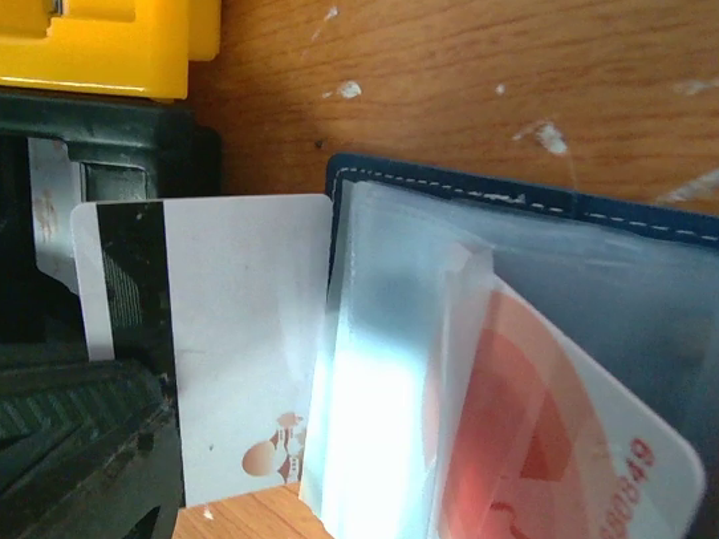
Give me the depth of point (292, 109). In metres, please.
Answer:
0.13
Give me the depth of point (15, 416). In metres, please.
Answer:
0.10
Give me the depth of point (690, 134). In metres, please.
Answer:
0.07
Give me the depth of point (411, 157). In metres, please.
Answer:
0.11
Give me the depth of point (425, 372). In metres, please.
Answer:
0.10
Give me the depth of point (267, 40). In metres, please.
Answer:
0.13
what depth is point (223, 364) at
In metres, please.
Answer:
0.12
